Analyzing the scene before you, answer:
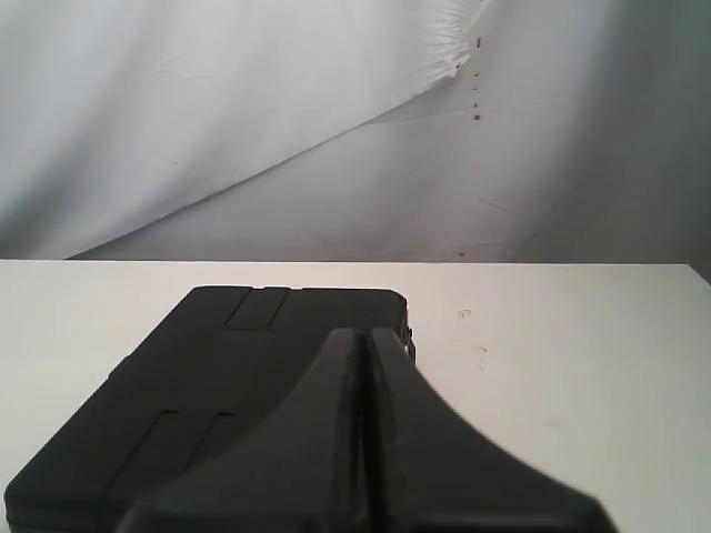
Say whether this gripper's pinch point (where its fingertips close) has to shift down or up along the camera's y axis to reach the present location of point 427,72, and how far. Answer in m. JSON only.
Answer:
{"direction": "up", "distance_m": 0.310}

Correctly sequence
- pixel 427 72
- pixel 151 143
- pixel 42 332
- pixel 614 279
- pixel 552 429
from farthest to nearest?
1. pixel 151 143
2. pixel 427 72
3. pixel 614 279
4. pixel 42 332
5. pixel 552 429

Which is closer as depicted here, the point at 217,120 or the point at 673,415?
the point at 673,415

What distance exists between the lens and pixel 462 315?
0.59 metres

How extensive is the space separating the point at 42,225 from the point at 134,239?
0.18m

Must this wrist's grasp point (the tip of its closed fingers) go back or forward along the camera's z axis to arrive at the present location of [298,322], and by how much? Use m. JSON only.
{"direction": "forward", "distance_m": 0.351}

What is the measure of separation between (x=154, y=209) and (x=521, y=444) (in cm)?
82.6

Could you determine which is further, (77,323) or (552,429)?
(77,323)

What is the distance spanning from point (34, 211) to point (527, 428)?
1.00 meters

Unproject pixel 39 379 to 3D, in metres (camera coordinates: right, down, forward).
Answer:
(-0.290, 0.124, 0.509)

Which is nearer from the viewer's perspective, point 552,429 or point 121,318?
point 552,429

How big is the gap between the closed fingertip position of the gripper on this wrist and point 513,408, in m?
0.36

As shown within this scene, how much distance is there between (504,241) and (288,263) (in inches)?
17.41

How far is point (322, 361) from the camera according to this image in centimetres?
9.8

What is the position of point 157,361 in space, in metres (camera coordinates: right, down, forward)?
(-0.152, 0.091, 0.426)

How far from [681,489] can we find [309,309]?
1.007ft

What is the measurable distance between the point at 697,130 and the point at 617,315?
478mm

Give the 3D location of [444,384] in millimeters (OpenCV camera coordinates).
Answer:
(79, 122, 478)

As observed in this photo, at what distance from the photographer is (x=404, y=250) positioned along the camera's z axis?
101.6cm

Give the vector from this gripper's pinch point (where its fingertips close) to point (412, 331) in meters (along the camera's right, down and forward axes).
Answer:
(0.058, 0.056, 0.441)

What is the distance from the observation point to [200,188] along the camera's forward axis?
39.51 inches

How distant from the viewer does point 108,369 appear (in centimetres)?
51.9

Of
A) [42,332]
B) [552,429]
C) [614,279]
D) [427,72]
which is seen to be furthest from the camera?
[427,72]

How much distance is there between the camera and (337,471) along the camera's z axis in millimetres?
63

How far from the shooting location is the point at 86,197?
1034mm

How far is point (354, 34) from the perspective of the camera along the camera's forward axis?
872mm

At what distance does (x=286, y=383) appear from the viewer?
38.7 cm
